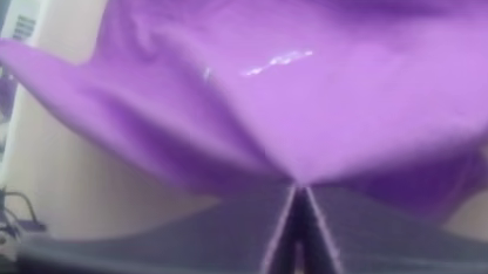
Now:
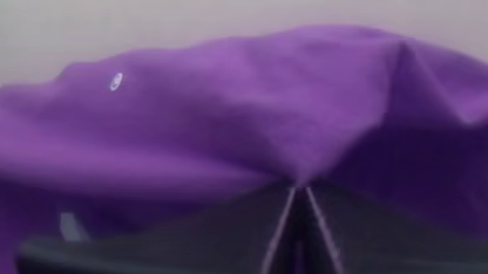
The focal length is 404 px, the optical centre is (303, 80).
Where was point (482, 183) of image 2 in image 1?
out of view
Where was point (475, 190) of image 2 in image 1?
out of view
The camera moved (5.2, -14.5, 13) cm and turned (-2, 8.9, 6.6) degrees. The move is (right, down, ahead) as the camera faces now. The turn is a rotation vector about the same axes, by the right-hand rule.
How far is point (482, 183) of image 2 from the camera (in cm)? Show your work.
Match in image 1: out of view, so can't triangulate
Depth by eye ≈ 15.1 cm
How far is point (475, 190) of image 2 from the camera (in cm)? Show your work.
Match in image 1: out of view, so can't triangulate
Depth by eye ≈ 15.1 cm
